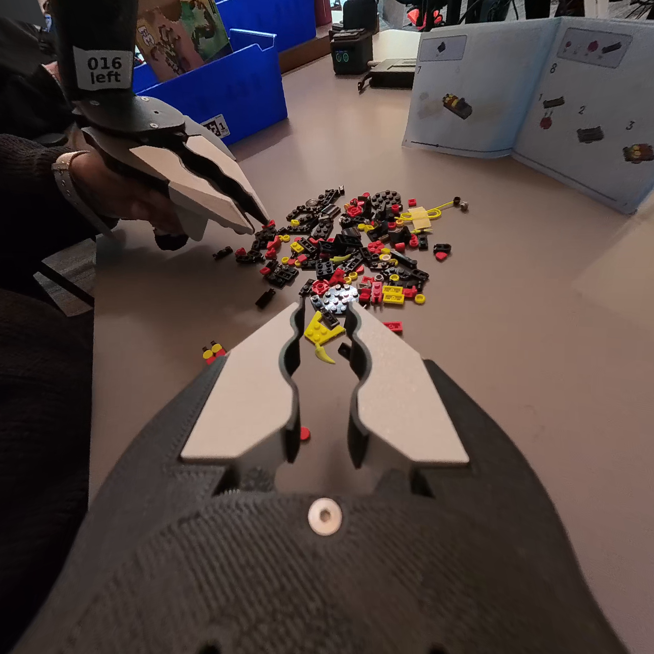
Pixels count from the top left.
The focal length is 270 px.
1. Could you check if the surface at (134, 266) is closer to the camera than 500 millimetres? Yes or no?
yes
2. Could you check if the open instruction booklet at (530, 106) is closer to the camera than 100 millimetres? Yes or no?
no
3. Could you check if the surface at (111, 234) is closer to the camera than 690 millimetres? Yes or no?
yes
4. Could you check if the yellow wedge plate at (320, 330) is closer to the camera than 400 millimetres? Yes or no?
yes
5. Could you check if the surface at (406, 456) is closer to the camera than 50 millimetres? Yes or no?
no
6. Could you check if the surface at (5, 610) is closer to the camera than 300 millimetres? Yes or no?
yes
